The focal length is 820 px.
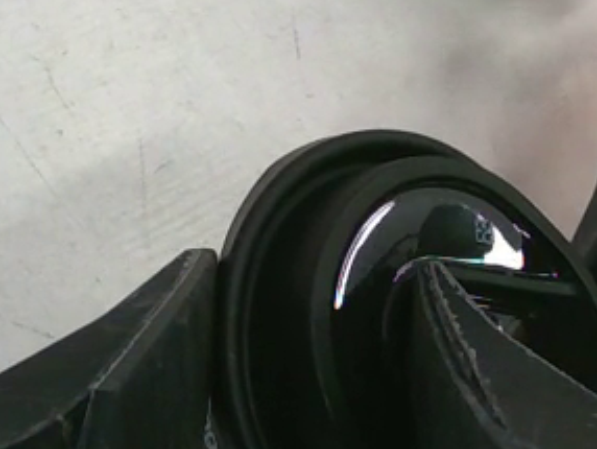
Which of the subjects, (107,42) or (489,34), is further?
(489,34)

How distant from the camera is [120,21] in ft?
0.85

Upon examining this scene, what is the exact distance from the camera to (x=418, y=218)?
15.0 cm

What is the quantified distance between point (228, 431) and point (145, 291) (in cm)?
2.7

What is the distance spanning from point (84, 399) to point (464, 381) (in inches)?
1.57

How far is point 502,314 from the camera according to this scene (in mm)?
155

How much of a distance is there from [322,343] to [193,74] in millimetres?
158

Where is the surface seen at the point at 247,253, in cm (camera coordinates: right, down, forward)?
(-0.9, 0.5, 14.1)

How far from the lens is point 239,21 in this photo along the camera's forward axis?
284 mm

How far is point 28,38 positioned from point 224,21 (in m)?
0.07

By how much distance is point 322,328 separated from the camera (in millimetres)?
129

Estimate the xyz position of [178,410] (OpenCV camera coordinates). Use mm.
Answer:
(-17, 26, 118)

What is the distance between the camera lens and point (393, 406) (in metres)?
0.14

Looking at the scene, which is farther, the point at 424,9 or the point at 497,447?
the point at 424,9

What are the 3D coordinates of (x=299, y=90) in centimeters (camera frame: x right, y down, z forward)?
(0.1, -4.7, 28.7)

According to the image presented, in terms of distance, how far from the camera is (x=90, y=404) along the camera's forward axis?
8.3 centimetres

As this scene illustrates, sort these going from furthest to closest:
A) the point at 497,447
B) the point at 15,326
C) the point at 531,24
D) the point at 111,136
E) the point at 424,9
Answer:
the point at 531,24, the point at 424,9, the point at 111,136, the point at 15,326, the point at 497,447

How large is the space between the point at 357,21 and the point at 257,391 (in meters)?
0.21

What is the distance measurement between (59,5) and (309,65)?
0.292ft

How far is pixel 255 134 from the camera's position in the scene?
0.888 feet

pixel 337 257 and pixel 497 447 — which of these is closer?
pixel 497 447

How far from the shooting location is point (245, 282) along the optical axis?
0.14 metres

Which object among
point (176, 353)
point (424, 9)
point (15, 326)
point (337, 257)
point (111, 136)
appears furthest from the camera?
point (424, 9)
